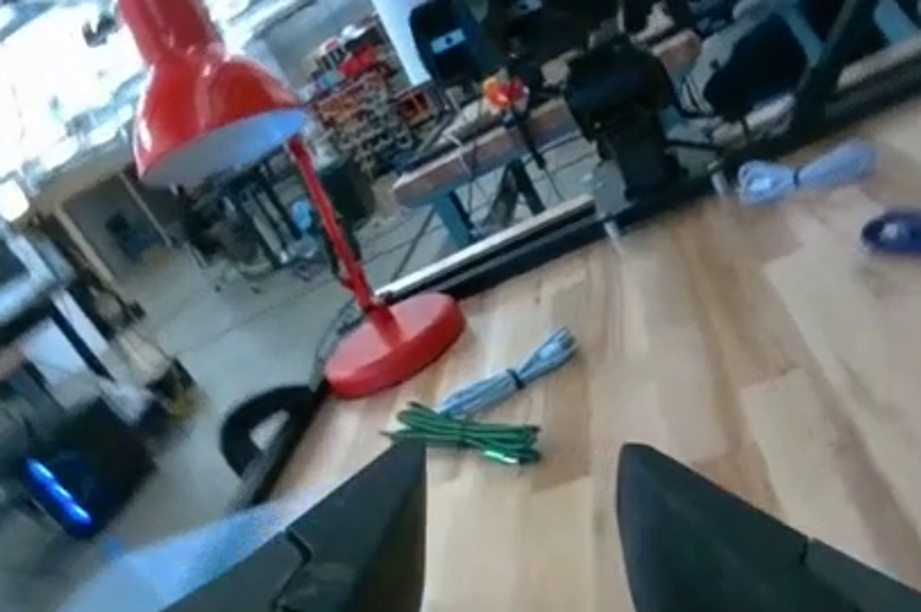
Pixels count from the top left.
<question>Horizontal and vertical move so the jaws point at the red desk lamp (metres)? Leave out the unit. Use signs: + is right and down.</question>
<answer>[-0.172, -0.044]</answer>
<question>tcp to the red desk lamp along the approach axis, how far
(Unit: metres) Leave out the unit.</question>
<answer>0.399</answer>
